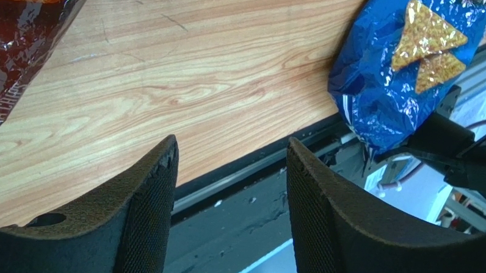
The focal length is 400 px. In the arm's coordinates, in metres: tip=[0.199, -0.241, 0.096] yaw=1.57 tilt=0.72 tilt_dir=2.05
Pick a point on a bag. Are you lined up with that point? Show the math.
Bag: pixel (430, 12)
Spot straight below the gripper: (128, 56)
Error right in the image ≈ 0.262 m
Error up in the image ≈ -0.025 m, after correcting for the viewing angle (in raw pixels, the point is above the landing spot)
Image right, in the arm's axes = (cos(yaw), sin(yaw)) = (cos(1.57), sin(1.57)) = (0.001, 1.000)
Image up, in the arm's axes = (-sin(yaw), cos(yaw)) = (-1.000, 0.001)
Move = error right × image right + error up × image up = 0.262 × (0.001, 1.000) + (-0.025) × (-1.000, 0.001) = (0.025, 0.262) m
New position = tip + move = (0.199, -0.241) + (0.025, 0.262) = (0.224, 0.021) m
Length of the move = √(0.025² + 0.262²) = 0.263 m
Lined up (within 0.02 m)? 0.263 ≥ 0.02, so no
